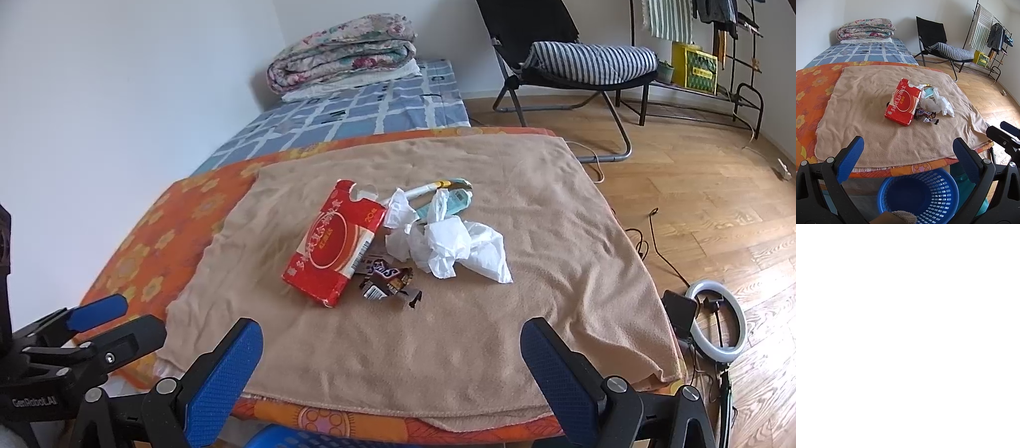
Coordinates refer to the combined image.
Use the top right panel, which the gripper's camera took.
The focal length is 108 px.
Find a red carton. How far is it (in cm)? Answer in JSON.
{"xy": [903, 105], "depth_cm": 33.5}
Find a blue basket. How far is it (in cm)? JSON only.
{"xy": [921, 194], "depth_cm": 40.1}
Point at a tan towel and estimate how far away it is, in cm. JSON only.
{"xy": [875, 129], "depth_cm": 29.8}
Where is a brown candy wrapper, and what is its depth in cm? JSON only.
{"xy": [925, 115], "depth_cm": 33.6}
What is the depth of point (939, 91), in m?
0.508
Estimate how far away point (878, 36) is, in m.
1.117
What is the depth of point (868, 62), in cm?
62.8
